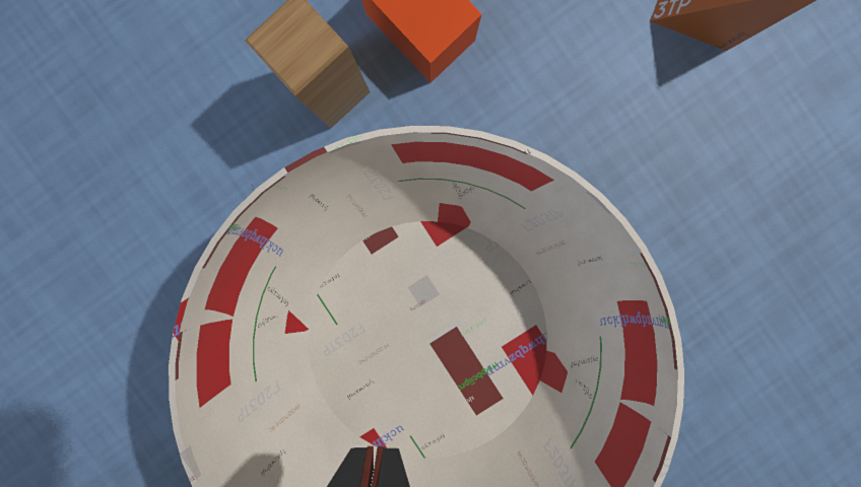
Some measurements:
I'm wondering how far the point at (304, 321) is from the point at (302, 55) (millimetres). 99 mm.
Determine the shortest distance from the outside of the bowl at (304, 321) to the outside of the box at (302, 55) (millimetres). 17 mm.
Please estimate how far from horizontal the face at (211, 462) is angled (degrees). 81 degrees.
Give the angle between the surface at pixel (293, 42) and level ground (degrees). 0 degrees.
